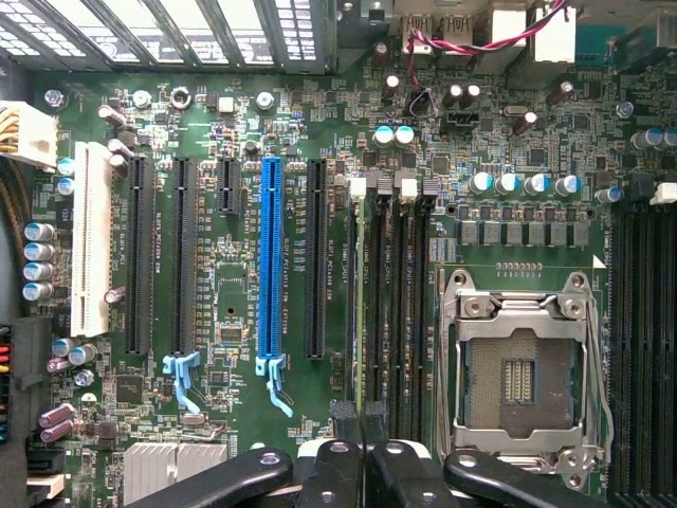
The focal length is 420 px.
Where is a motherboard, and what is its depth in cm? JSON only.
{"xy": [276, 249], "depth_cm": 18.9}
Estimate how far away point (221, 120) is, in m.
0.20
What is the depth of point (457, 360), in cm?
19.3
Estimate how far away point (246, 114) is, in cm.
19.7
